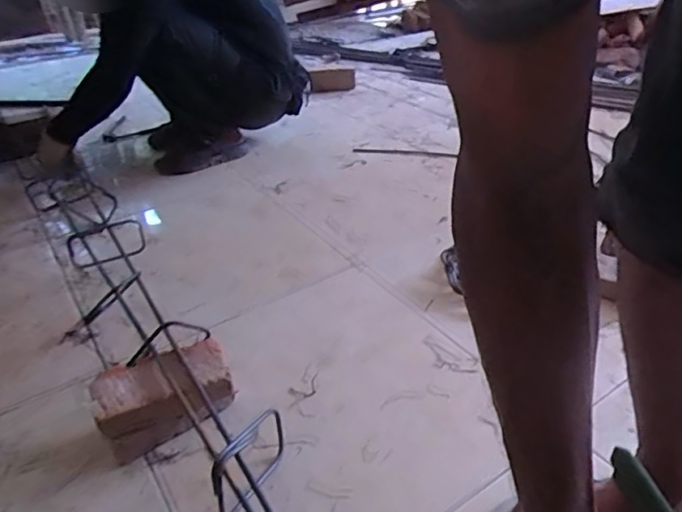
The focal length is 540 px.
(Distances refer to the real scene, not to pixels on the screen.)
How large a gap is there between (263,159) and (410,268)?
592 mm

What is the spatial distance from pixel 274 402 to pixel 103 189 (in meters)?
0.668

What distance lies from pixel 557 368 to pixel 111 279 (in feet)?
2.898

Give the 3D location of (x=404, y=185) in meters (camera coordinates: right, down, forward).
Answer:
(0.162, -0.179, 1.384)

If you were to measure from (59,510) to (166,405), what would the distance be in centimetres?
16.4

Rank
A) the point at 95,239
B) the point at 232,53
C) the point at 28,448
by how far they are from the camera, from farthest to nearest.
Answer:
1. the point at 232,53
2. the point at 95,239
3. the point at 28,448

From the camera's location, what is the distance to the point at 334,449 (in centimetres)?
73.5

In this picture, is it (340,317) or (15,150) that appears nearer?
(340,317)

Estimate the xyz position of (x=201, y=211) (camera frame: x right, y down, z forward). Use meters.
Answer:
(-0.318, -0.101, 1.235)

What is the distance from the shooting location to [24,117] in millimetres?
1276

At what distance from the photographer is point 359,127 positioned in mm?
1653

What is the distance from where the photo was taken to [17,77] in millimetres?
1533

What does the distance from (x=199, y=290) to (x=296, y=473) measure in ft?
1.342

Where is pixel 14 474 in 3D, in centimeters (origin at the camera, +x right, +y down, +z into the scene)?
(-41.1, 27.4, 68.2)

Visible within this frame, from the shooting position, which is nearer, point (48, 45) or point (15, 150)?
point (15, 150)

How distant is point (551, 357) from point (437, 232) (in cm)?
87.4

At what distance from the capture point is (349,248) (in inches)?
44.67

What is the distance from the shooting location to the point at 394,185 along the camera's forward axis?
1.391 meters

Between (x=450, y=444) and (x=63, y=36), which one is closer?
(x=450, y=444)

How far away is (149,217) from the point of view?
3.675ft

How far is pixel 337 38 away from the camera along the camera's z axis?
2.625m

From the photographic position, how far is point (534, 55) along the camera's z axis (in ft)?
0.814

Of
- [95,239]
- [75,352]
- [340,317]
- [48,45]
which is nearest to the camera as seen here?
[75,352]
